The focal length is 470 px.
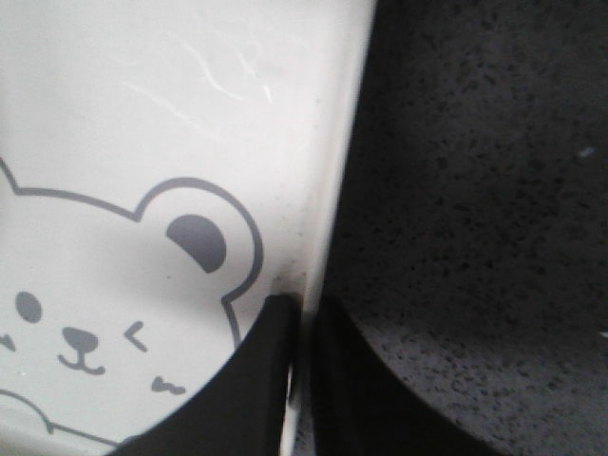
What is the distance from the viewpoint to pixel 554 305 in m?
0.132

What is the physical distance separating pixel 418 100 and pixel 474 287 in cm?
5.6

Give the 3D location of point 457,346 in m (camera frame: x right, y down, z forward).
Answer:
(0.046, 0.041, 0.142)

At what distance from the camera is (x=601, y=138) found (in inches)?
4.58

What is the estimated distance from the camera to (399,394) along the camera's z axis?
75 mm

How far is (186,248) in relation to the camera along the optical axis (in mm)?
133

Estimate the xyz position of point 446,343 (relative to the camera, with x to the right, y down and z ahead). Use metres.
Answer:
(0.043, 0.040, 0.143)

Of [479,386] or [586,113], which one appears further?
[479,386]

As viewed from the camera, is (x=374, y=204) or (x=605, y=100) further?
(x=374, y=204)

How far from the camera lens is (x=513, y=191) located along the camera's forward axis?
0.126 metres

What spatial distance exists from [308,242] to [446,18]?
0.215 ft

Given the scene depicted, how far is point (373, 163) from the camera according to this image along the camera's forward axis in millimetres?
132

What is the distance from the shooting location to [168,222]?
0.430 feet

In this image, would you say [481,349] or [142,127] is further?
[481,349]

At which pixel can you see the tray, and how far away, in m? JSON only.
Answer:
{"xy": [142, 114], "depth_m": 0.118}

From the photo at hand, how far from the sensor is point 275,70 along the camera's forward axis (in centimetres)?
11.1

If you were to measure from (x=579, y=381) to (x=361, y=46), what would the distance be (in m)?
0.113

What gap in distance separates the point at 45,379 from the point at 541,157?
0.531 ft
